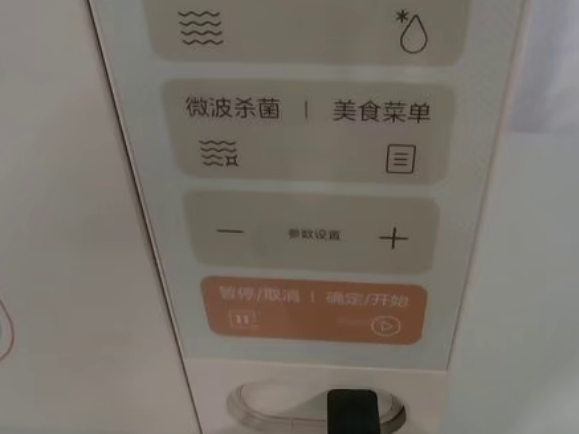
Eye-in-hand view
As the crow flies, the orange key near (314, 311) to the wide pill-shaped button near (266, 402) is five centimetres.
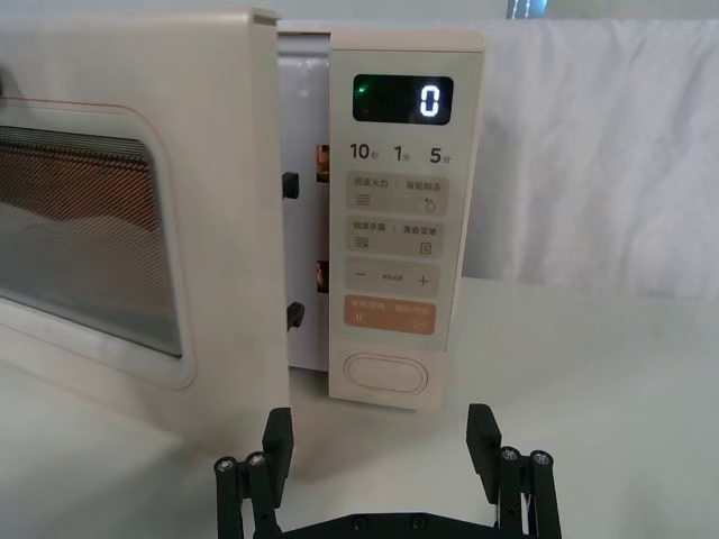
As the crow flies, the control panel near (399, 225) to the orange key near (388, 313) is six centimetres.
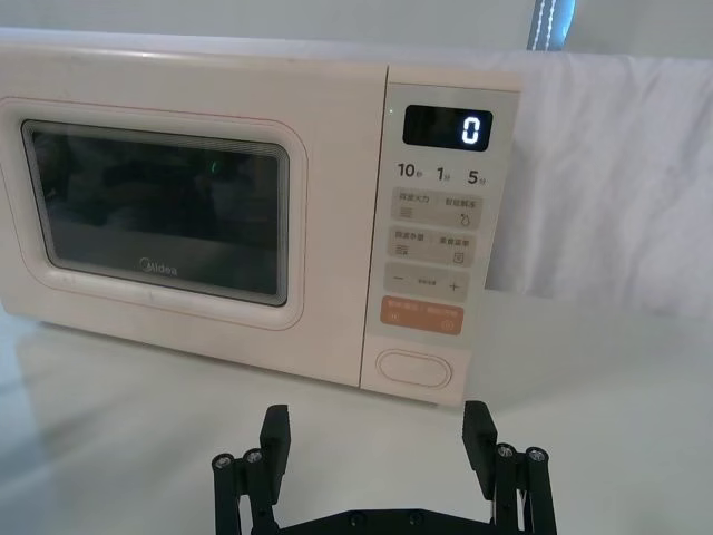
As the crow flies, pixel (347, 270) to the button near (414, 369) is nine centimetres.
